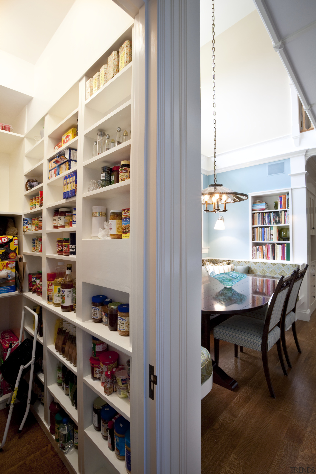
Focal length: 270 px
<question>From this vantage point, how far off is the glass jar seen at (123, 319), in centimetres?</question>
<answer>113.7 centimetres.</answer>
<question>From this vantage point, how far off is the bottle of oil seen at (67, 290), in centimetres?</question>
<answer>149.2 centimetres.</answer>
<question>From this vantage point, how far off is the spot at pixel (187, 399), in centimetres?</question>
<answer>91.7 centimetres.</answer>
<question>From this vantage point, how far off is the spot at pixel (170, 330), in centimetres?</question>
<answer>88.7 centimetres.</answer>
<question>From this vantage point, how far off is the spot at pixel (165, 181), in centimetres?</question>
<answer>87.9 centimetres.</answer>
